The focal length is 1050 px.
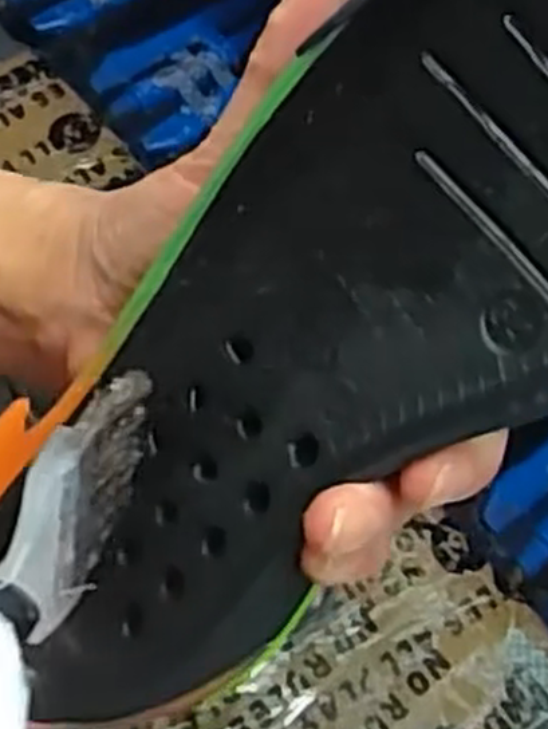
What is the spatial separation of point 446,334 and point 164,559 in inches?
3.56

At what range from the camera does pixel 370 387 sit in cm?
22.3

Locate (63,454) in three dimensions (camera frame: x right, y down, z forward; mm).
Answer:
(-46, 19, 242)

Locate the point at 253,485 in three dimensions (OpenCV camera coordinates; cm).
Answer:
(-0.4, 2.6, 24.0)

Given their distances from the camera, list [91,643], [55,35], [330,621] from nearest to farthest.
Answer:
[91,643]
[330,621]
[55,35]

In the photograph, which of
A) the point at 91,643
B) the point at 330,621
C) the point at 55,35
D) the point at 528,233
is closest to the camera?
the point at 528,233

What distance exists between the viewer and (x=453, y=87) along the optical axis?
0.212 metres

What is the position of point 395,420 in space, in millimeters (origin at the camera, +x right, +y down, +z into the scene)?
(25, 11, 216)

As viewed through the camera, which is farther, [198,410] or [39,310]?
[39,310]

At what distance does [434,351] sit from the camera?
21.8 cm

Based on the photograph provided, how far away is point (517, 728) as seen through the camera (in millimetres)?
568

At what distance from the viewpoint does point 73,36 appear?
2.620ft

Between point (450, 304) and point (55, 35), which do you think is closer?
point (450, 304)

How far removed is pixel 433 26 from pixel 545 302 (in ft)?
0.201

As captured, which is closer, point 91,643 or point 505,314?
point 505,314

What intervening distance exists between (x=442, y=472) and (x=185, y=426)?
0.071 m

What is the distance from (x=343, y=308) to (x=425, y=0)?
68mm

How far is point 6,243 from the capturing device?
0.923 ft

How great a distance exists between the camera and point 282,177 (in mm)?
237

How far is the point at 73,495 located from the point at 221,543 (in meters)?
0.035

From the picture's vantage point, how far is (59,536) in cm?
24.7

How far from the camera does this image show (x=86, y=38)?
0.799 m

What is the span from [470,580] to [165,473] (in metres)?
0.378
